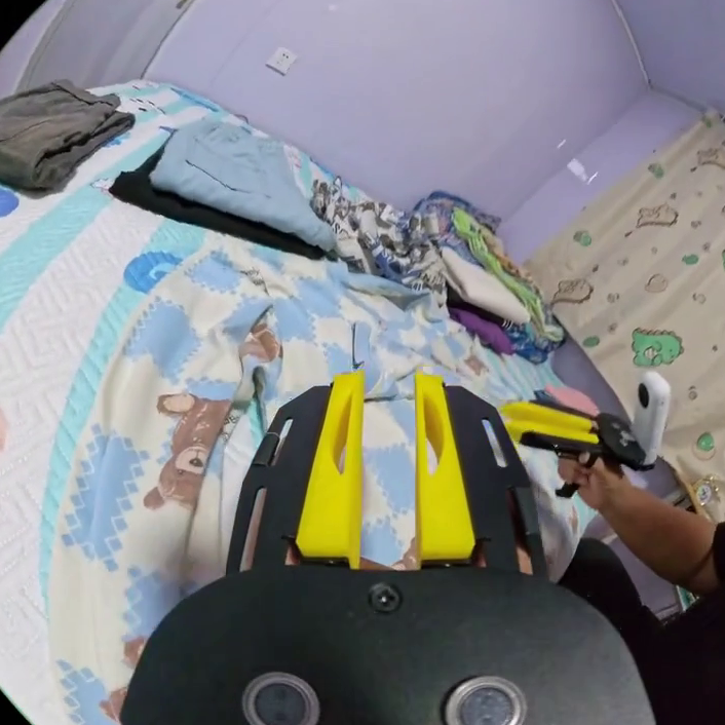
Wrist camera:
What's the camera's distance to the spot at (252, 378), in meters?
0.248 meters
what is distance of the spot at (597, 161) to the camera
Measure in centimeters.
132.3 centimeters
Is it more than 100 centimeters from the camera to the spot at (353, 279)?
No
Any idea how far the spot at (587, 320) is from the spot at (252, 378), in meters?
1.641 meters
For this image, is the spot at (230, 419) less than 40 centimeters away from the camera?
Yes
